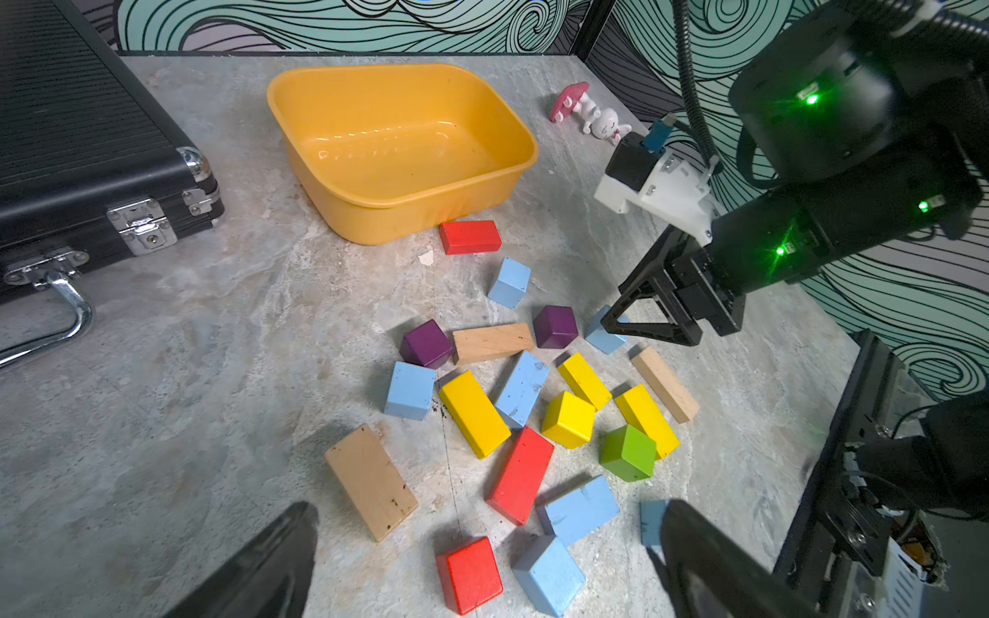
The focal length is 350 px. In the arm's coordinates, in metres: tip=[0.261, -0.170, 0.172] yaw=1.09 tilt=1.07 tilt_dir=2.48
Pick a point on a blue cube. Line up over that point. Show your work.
Blue cube: pixel (551, 578)
Where the gripper would land: (410, 535)
Error right in the image ≈ 0.087 m
Error up in the image ≈ -0.021 m
Image right, in the arm's axes = (cos(yaw), sin(yaw)) = (cos(1.09), sin(1.09)) = (0.462, 0.887)
Image up, in the arm's axes = (-sin(yaw), cos(yaw)) = (-0.887, 0.462)
Move = error right × image right + error up × image up = 0.087 × (0.462, 0.887) + (-0.021) × (-0.887, 0.462) = (0.059, 0.067) m
Target = tip + move = (0.261, -0.170) + (0.059, 0.067) = (0.320, -0.103) m
Length of the move = √(0.059² + 0.067²) = 0.089 m
Lined up before the move (within 0.02 m)? 0.089 ≥ 0.02, so no
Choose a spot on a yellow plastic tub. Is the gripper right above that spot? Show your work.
Yellow plastic tub: pixel (410, 147)
Where the gripper would land: (410, 535)
Error right in the image ≈ -0.046 m
Error up in the image ≈ 0.366 m
Image right, in the arm's axes = (cos(yaw), sin(yaw)) = (cos(1.09), sin(1.09)) = (0.462, 0.887)
Image up, in the arm's axes = (-sin(yaw), cos(yaw)) = (-0.887, 0.462)
Move = error right × image right + error up × image up = -0.046 × (0.462, 0.887) + 0.366 × (-0.887, 0.462) = (-0.346, 0.128) m
Target = tip + move = (0.261, -0.170) + (-0.346, 0.128) = (-0.085, -0.042) m
Length of the move = √((-0.346)² + 0.128²) = 0.369 m
Lined up (within 0.02 m)? 0.369 ≥ 0.02, so no
